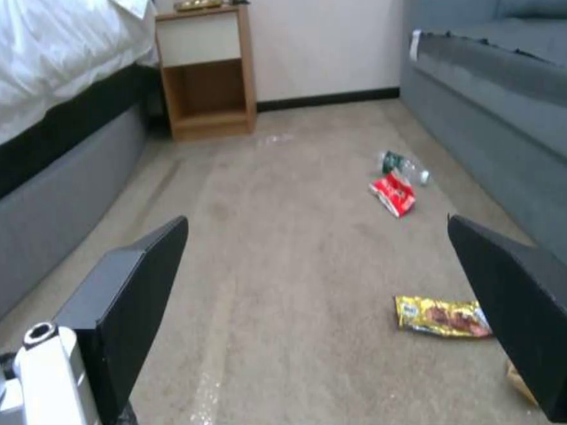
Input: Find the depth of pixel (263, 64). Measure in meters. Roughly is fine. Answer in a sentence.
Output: From the viewpoint of this photo, pixel (263, 64) is 1.8 m away.
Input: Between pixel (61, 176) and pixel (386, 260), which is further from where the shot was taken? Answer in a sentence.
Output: Between pixel (61, 176) and pixel (386, 260), the one that lies farther from the camera is pixel (61, 176).
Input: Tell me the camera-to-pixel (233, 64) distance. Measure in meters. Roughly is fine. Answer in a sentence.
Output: Measured from the camera, pixel (233, 64) is 1.7 m away.
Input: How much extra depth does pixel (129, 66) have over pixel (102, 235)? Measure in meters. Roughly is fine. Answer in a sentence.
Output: Subtracting the depth of pixel (102, 235) from that of pixel (129, 66) gives 0.4 m.
